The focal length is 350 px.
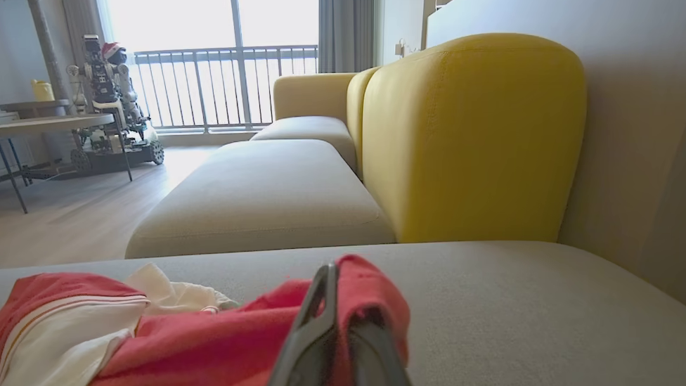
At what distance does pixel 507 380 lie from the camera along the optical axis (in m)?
0.260

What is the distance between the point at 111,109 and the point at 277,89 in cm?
118.1

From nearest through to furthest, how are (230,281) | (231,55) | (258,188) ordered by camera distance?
(230,281) → (258,188) → (231,55)

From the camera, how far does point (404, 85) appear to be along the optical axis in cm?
71.5

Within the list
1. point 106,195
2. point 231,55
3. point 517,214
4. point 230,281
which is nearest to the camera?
point 230,281

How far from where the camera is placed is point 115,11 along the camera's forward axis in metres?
3.290

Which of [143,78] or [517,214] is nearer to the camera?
[517,214]

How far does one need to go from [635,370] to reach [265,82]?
3573 millimetres

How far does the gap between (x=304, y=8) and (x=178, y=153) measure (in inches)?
69.03

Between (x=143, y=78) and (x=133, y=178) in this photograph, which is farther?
(x=143, y=78)

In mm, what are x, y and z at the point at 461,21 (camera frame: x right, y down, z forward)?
(403, -582, 1229)

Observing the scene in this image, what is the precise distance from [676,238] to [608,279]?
5.69 inches

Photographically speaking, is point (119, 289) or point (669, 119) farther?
point (669, 119)

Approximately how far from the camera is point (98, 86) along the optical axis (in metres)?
2.413

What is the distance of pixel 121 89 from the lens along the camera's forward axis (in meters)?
2.515

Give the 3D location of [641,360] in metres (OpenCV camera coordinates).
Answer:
(0.240, 0.134, 0.270)

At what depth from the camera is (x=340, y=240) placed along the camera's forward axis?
0.687 m

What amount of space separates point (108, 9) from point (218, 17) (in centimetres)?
100.8

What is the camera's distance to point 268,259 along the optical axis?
1.504 feet

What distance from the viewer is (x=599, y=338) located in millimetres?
295

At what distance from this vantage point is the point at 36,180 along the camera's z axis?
95.40 inches

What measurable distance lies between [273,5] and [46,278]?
354.2 centimetres

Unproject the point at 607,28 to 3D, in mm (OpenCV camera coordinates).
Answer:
(400, -249, 540)
